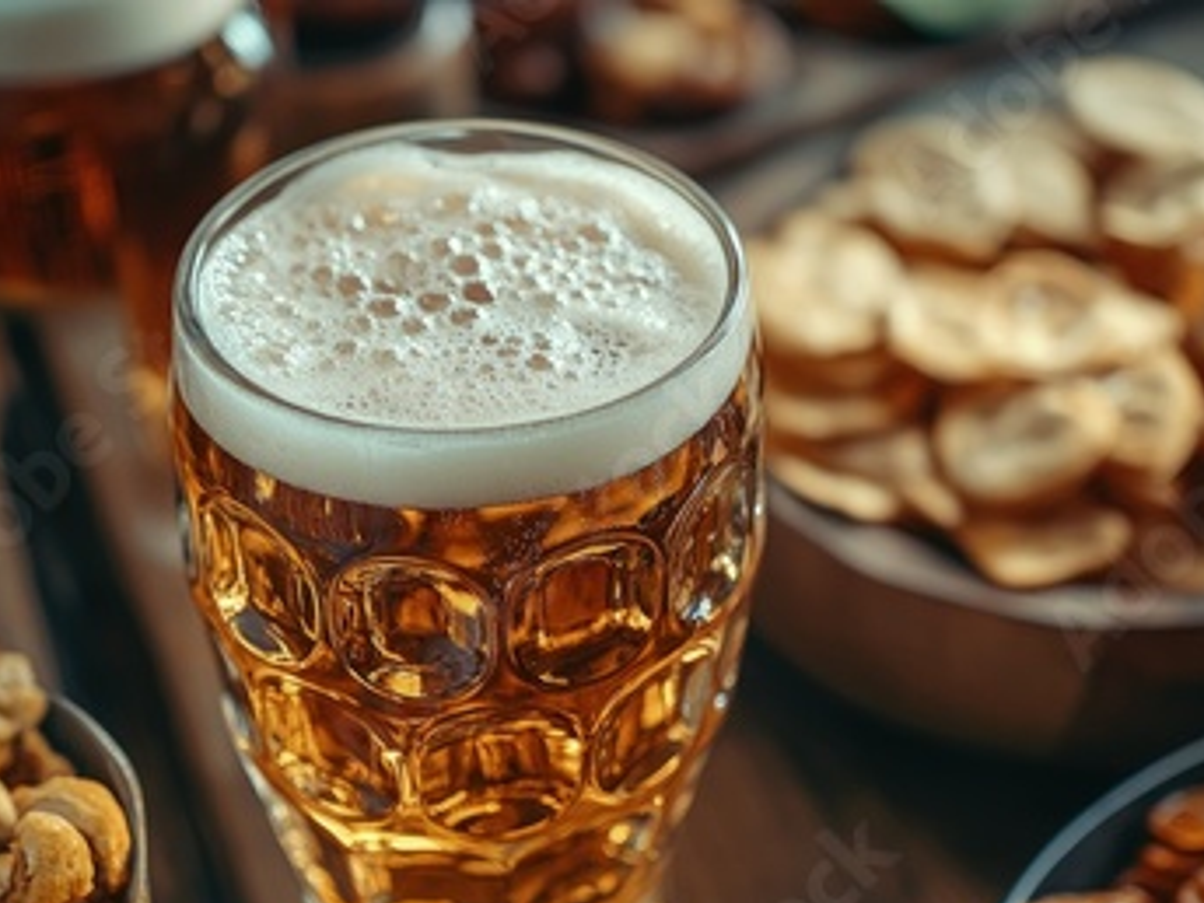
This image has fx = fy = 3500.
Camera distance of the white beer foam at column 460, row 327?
53.8 cm
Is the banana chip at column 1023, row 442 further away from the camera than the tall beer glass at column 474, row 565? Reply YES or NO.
YES
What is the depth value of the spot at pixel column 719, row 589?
55.1 cm
